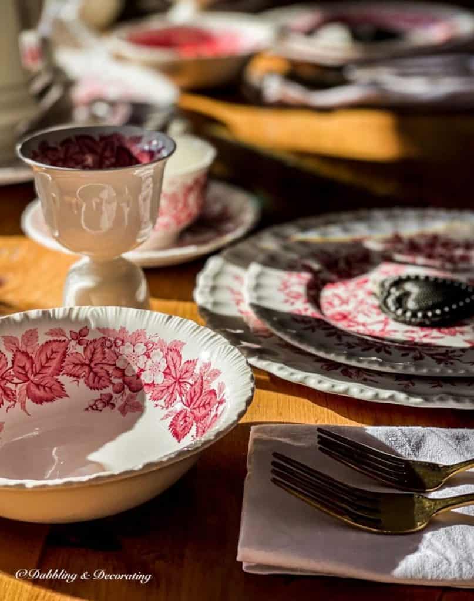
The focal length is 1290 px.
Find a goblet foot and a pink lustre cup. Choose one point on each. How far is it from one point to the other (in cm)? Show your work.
Goblet foot: pixel (106, 284), depth ≈ 72.2 cm
Pink lustre cup: pixel (100, 203), depth ≈ 69.3 cm
Offset in the image plane ≈ 4.3 cm
Depth offset = 72.2 - 69.3 = 2.9 cm
Distance = sqrt(offset in the image plane^2 + depth offset^2) = sqrt(4.3^2 + 2.9^2) = 5.2 cm
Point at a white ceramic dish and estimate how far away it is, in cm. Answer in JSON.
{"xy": [191, 242], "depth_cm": 83.6}
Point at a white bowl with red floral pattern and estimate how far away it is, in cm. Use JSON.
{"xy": [194, 46], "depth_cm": 120.2}
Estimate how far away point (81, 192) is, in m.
0.690
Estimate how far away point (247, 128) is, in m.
1.064
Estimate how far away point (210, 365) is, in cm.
65.2
